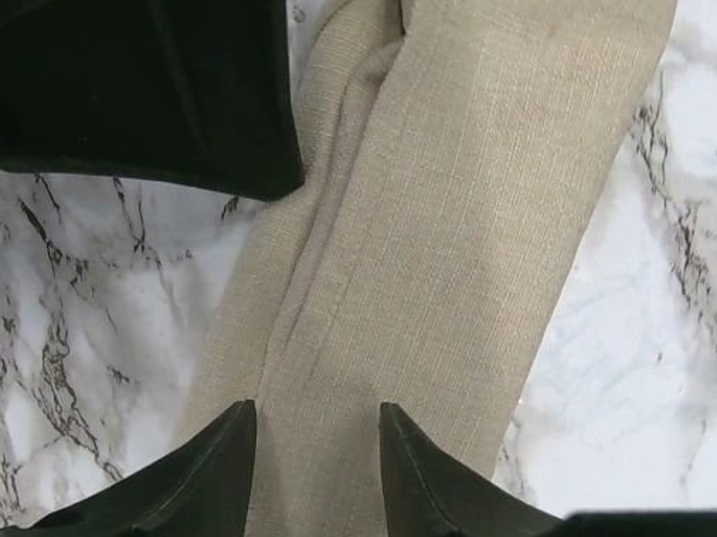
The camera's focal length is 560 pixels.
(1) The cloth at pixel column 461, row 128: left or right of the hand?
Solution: Right, as far as I can tell.
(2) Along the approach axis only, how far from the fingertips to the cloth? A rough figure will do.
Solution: The cloth: 0.06 m.
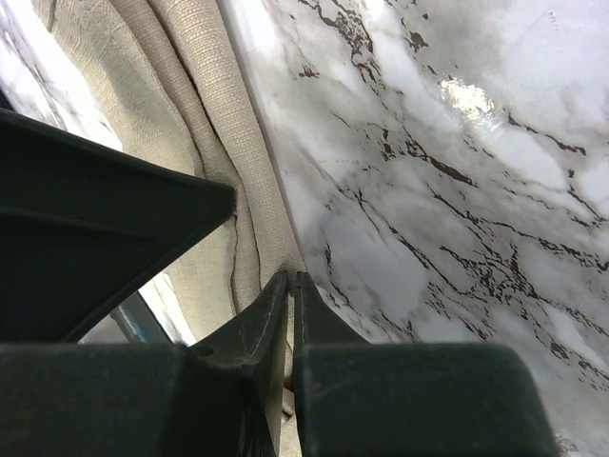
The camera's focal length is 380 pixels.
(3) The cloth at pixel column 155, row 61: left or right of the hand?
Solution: Left, as far as I can tell.
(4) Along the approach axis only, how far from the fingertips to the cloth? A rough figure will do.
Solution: The cloth: 0.06 m.
